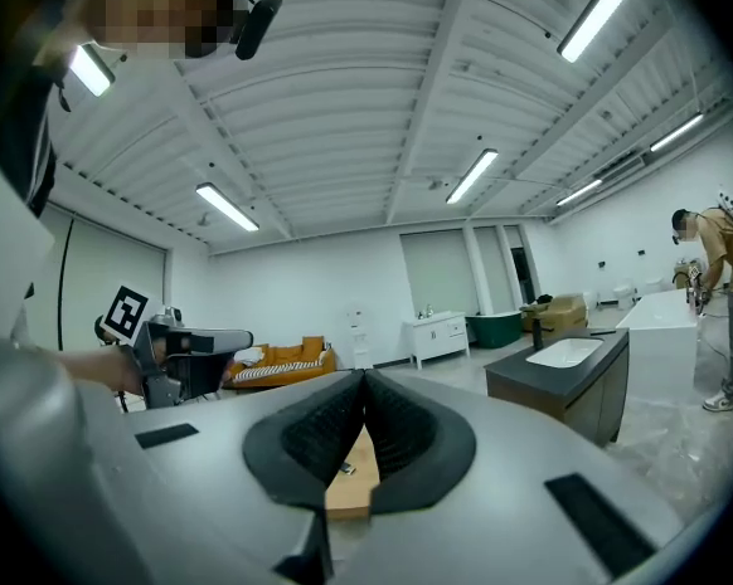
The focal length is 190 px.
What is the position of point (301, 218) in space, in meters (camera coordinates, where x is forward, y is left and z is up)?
(3.093, 1.148, 1.296)

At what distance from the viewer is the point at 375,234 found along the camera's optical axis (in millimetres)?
3676

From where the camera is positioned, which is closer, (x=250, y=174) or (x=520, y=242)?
(x=250, y=174)

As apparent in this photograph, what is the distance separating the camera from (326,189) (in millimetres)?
2436

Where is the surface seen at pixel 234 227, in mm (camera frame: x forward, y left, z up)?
(2876, 2356, 1130)

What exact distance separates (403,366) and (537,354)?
8.678 ft

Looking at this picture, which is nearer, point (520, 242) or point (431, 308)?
point (431, 308)

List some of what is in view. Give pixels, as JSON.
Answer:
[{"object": "wooden desk", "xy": [349, 481]}]

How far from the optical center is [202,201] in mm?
1988

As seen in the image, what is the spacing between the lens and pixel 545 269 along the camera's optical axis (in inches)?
143.35

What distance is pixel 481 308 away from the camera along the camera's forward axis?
367.3cm

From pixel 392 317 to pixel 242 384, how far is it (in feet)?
9.29

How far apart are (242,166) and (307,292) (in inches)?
91.96

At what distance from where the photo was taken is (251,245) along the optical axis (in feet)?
10.91

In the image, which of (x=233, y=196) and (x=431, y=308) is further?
(x=431, y=308)

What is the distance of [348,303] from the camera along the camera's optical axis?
3.51 metres

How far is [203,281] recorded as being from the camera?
3.09m

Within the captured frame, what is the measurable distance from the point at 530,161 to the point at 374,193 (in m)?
2.43
